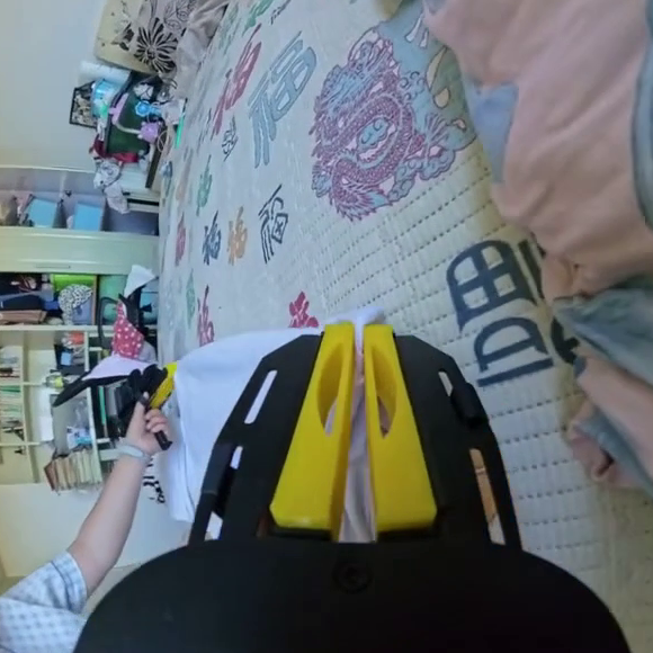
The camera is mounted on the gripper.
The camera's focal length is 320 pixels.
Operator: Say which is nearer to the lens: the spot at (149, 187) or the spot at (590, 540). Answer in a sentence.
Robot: The spot at (590, 540) is the nearer one.
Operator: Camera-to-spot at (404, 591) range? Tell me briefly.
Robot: 1.6 in.
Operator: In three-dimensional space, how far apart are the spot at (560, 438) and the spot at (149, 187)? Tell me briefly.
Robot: About 95.0 in apart.
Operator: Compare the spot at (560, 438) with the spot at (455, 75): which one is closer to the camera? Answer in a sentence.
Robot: The spot at (560, 438) is closest.
